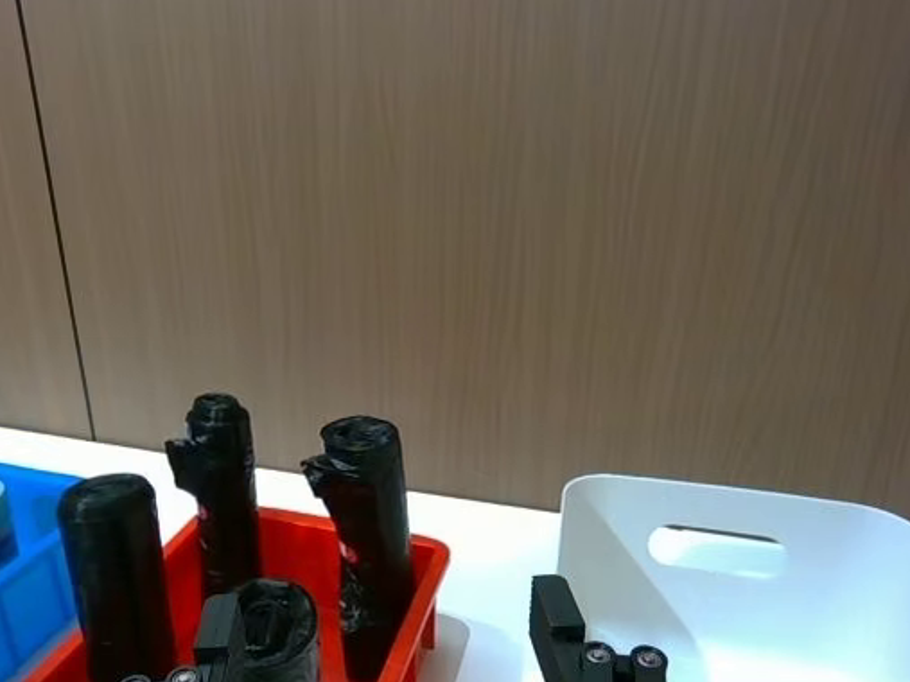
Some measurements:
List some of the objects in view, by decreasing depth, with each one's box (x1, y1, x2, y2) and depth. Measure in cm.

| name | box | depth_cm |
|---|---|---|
| black plastic bag roll | [165, 393, 260, 598] | 43.2 |
| black plastic bag roll | [302, 416, 415, 682] | 38.5 |

